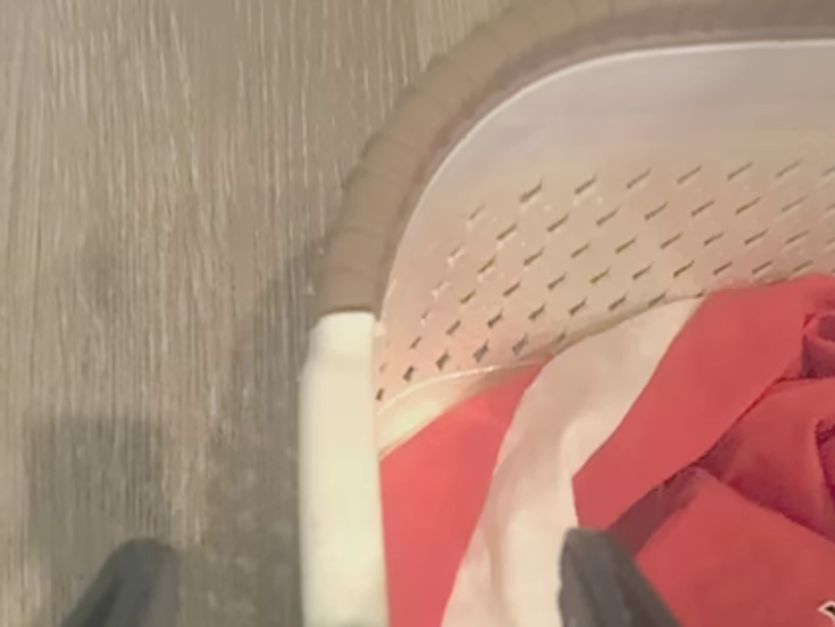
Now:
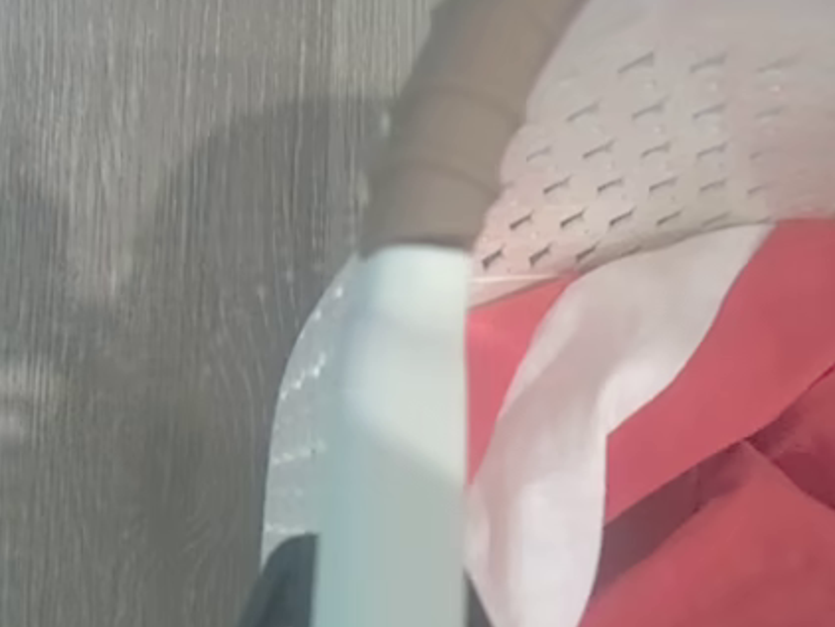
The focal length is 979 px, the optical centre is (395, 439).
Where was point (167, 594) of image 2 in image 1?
out of view
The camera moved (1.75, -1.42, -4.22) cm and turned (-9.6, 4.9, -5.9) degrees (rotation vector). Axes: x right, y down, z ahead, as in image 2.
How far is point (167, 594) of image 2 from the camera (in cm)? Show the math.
Match in image 1: out of view, so can't triangulate
Depth by eye ≈ 32.0 cm
